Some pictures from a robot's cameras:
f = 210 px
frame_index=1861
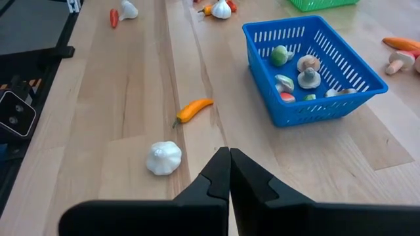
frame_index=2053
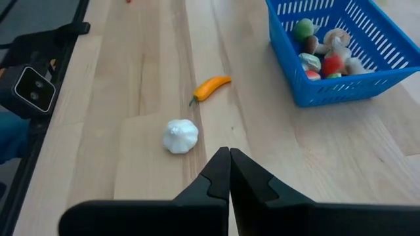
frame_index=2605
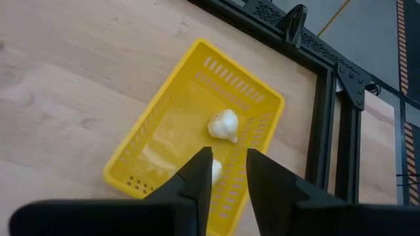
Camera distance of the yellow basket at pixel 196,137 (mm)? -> 241 millimetres
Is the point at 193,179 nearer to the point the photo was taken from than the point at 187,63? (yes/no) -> yes
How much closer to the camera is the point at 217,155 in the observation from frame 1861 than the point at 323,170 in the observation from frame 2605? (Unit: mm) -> 187 millimetres
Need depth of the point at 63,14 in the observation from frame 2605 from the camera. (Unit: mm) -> 223 millimetres
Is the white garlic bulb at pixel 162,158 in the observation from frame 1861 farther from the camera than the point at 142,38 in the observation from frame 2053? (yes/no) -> no
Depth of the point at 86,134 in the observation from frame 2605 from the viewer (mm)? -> 203 millimetres
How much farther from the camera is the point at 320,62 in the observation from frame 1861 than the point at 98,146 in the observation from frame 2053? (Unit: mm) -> 61 millimetres
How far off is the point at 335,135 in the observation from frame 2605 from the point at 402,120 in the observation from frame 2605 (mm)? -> 2008 millimetres
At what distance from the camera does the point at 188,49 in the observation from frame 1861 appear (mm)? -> 354 millimetres
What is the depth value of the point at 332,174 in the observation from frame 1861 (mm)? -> 218 millimetres
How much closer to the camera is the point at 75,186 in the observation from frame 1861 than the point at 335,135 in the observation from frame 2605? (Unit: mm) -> 93 millimetres
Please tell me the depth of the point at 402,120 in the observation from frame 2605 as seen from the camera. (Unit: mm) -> 1750 millimetres
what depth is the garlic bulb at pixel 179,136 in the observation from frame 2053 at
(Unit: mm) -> 205 millimetres
